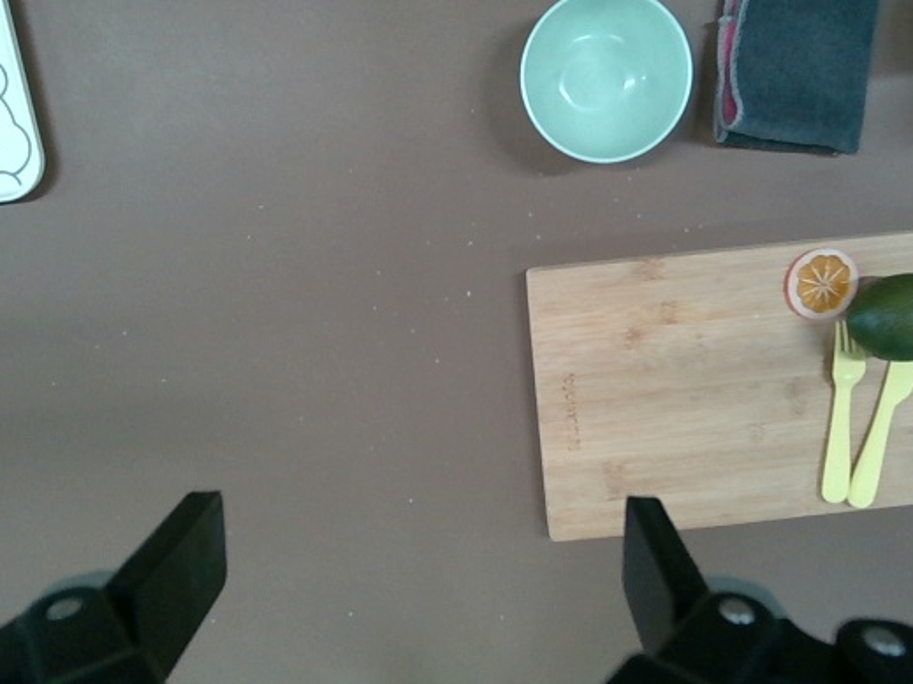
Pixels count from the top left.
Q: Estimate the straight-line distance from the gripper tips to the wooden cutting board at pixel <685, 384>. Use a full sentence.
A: The straight-line distance between the gripper tips and the wooden cutting board at pixel <685, 384> is 0.428 m.
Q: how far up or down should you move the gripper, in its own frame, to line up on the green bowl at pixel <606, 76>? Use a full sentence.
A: The gripper's vertical error to the green bowl at pixel <606, 76>, expressed in its own frame, is 0.159 m up.
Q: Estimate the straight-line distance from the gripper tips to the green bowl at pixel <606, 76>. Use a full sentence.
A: The straight-line distance between the gripper tips and the green bowl at pixel <606, 76> is 0.410 m.
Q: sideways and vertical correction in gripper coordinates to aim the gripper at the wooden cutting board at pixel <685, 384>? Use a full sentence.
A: To line the gripper up with the wooden cutting board at pixel <685, 384> in its own frame, it should move 0.184 m to the right and 0.081 m down.
